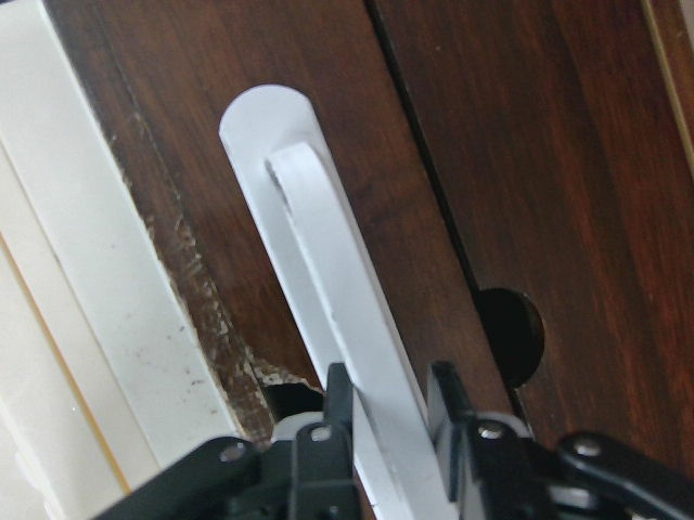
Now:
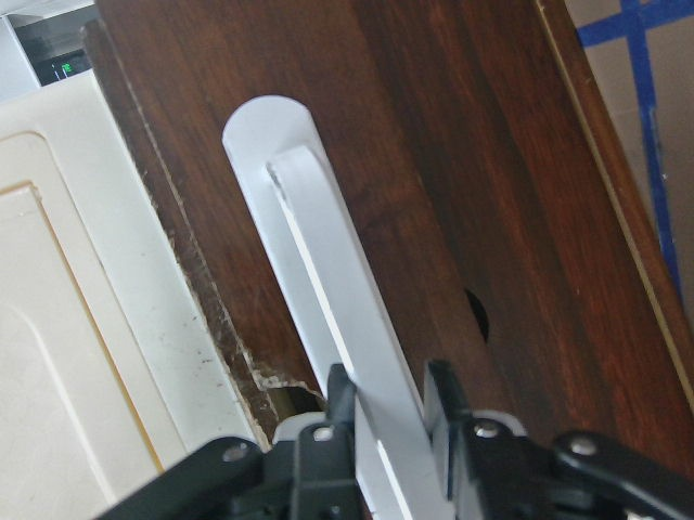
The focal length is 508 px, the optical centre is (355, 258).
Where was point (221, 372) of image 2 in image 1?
[216, 395]
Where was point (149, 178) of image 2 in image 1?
[118, 145]
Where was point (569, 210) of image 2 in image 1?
[647, 198]
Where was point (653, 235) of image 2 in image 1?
out of view
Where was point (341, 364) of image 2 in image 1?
moved
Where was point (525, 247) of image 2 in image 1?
[593, 242]
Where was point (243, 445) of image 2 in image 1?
on the gripper
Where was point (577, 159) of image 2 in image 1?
[660, 134]
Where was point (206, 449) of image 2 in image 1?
on the gripper
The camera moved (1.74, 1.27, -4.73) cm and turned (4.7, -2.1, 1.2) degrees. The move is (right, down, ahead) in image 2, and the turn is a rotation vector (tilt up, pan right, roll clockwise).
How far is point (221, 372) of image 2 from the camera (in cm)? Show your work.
Match in image 1: (216, 395)
Lens distortion: small
Corrected for the turn = (216, 395) rotated by (-4.7, 2.1, -1.2) degrees = (236, 442)
Disparity in y = 442 − 372 = 70 px
Pixels from centre = 442 − 258 = 184 px
Depth = (focal length × move down − pixels from centre × move ahead) / disparity = (508 × 1.27 − 184 × (-4.73)) / 70 = (645.16 − (-870.32)) / 70 = 1515.48 / 70 = 21.6 cm
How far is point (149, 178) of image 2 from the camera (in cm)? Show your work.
Match in image 1: (118, 145)
Lens distortion: small
Corrected for the turn = (118, 145) rotated by (-4.7, 2.1, -1.2) degrees = (142, 194)
Disparity in y = 194 − 178 = 16 px
Pixels from centre = 194 − 258 = -64 px
Depth = (focal length × move down − pixels from centre × move ahead) / disparity = (508 × 1.27 − (-64) × (-4.73)) / 16 = (645.16 − 302.72) / 16 = 342.44 / 16 = 21.4 cm
